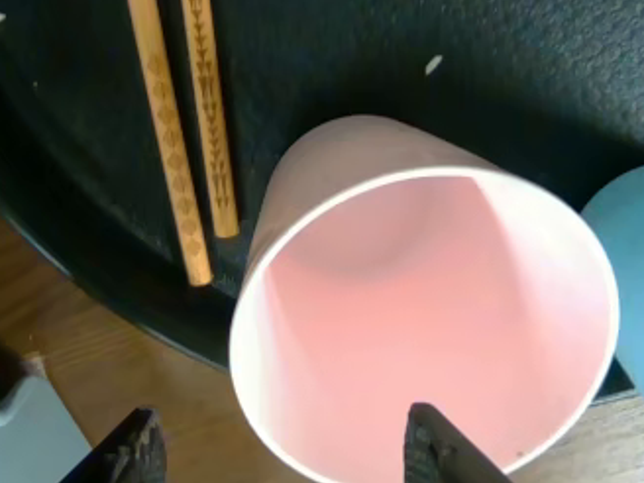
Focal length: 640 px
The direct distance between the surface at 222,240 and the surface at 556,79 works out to 114 mm.
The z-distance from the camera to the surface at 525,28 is 186 mm.
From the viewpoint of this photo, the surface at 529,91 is 195 mm away.
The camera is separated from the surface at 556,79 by 194 mm.
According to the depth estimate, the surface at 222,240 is 203 mm from the camera.
